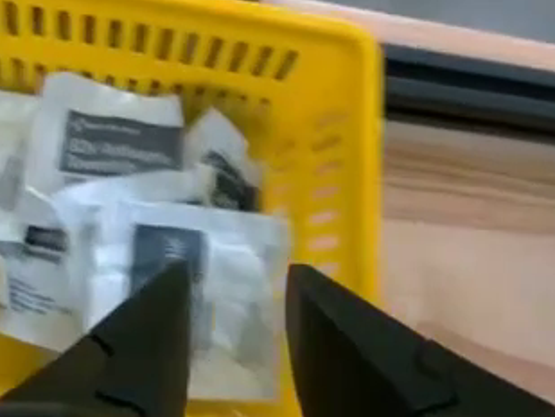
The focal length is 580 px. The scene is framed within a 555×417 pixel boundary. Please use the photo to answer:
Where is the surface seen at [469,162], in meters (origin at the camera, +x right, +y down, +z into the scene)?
(0.071, -0.017, 0.230)

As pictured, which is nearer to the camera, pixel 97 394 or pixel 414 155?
pixel 97 394

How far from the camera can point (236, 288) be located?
163mm

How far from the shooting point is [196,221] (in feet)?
0.544

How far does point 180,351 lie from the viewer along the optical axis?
7.8 centimetres

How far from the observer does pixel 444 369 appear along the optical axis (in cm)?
7.1

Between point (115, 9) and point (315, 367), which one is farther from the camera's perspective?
point (115, 9)

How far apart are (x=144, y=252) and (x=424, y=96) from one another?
4.72 inches

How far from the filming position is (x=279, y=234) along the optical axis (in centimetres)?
17.0

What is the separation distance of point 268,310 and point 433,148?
0.331ft

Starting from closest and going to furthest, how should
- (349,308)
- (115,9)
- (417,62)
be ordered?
1. (349,308)
2. (115,9)
3. (417,62)

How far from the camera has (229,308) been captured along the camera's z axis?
6.33 inches

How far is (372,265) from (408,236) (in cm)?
7.1

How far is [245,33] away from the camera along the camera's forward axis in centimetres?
15.8

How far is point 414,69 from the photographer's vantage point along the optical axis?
0.219m

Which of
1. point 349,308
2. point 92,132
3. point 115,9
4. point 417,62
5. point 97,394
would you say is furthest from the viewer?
point 417,62

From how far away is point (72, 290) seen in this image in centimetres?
15.6

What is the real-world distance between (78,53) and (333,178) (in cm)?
8.2

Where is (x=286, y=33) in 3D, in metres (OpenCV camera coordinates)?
(0.002, -0.047, 0.158)

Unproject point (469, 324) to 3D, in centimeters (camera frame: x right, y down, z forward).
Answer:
(6.5, 4.0, 21.4)

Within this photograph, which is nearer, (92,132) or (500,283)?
(92,132)

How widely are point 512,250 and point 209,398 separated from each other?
13.1 cm

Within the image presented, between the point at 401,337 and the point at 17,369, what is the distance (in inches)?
4.95
